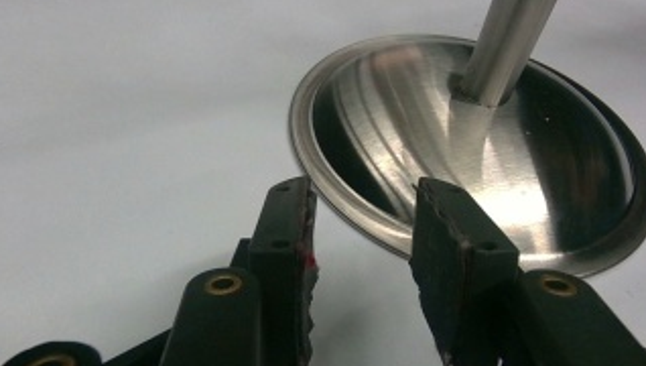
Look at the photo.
Checking: how far is the point at (344,236) from the point at (273,330) (centimeters)? -> Estimated: 7.1 cm.
How far does the point at (362,62) lie from the point of view of this shot (centimeters)? -> Roughly 20.7 cm from the viewpoint.
How much distance separates the camera from the point at (273,330) (centimeters)? -> Roughly 7.5 cm from the viewpoint.
